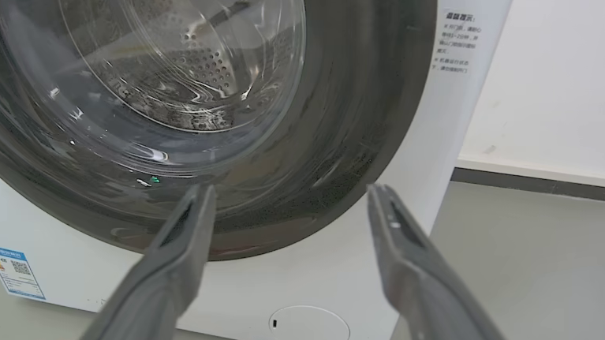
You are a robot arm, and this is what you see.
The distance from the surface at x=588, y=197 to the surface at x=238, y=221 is 105.3 cm.
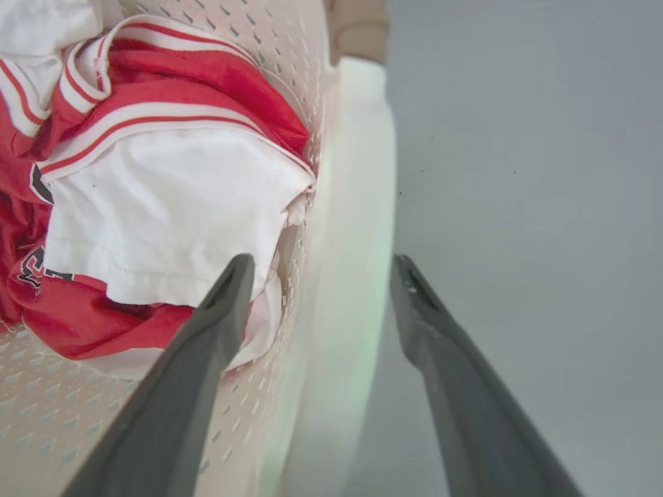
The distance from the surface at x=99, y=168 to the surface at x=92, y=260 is 5.2 cm.
